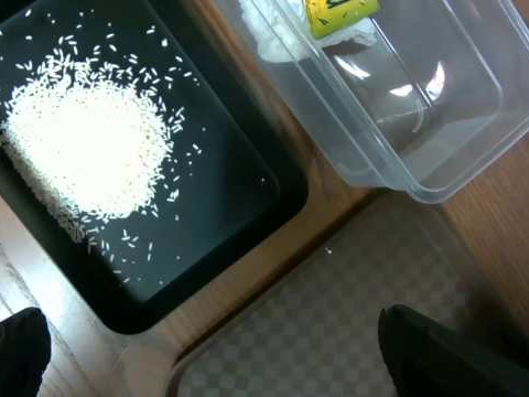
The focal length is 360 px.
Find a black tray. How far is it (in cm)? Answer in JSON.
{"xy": [245, 189], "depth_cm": 30.8}
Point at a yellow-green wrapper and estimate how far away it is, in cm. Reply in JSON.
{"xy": [323, 17], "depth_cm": 27.4}
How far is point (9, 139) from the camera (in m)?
0.282
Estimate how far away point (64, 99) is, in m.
0.287
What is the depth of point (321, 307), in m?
0.317
